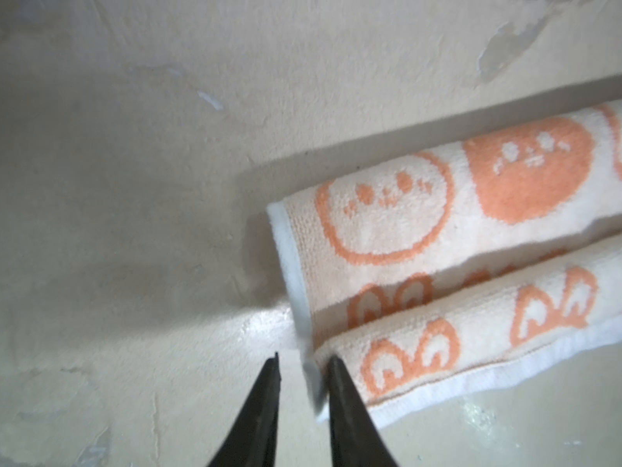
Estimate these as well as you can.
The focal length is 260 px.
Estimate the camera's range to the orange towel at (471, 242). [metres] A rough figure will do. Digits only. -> 0.10
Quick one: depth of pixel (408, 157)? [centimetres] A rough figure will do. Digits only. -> 10
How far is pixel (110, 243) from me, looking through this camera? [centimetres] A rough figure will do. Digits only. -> 10
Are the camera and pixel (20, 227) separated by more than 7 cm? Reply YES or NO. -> YES
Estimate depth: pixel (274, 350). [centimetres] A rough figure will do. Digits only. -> 12
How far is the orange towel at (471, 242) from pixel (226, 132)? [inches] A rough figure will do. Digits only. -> 4
